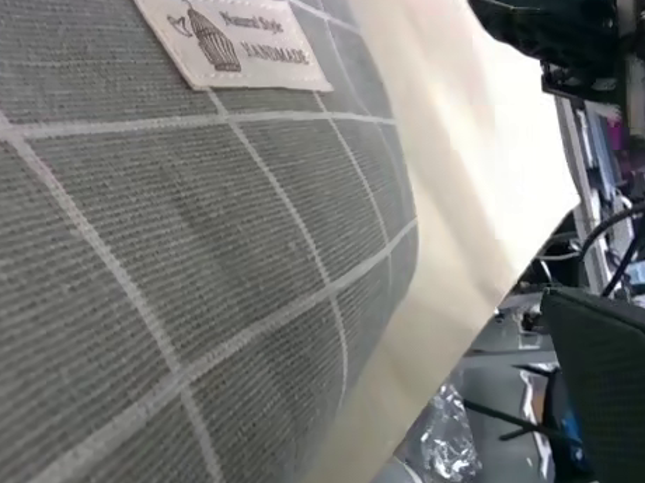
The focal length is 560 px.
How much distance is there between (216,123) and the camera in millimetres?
119

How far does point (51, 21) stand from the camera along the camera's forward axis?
96 millimetres

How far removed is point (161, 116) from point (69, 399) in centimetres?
5.7

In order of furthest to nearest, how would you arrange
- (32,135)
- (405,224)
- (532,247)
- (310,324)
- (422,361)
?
1. (532,247)
2. (422,361)
3. (405,224)
4. (310,324)
5. (32,135)

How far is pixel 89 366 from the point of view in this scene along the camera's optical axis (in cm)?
7.8

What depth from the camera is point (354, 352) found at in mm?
140

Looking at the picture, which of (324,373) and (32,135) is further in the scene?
(324,373)

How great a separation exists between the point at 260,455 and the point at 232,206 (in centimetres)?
4.9

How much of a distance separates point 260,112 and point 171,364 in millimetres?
68

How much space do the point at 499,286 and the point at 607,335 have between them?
262 millimetres

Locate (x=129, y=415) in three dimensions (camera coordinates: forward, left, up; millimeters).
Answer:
(81, 29, -26)

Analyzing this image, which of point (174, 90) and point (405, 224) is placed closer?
point (174, 90)

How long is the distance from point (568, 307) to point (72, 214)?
82 millimetres

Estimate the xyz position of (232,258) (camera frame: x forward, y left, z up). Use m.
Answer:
(0.108, 0.018, -0.003)

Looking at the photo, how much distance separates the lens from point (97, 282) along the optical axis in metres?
0.083

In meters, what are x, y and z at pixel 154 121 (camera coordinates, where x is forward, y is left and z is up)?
(0.106, 0.032, 0.023)

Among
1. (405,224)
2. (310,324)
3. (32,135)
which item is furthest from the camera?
(405,224)

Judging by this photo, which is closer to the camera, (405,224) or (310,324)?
(310,324)

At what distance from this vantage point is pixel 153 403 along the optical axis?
0.084 metres

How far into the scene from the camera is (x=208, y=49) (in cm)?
12.5

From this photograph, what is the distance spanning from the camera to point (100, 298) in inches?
3.26

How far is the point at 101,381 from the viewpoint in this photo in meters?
0.079
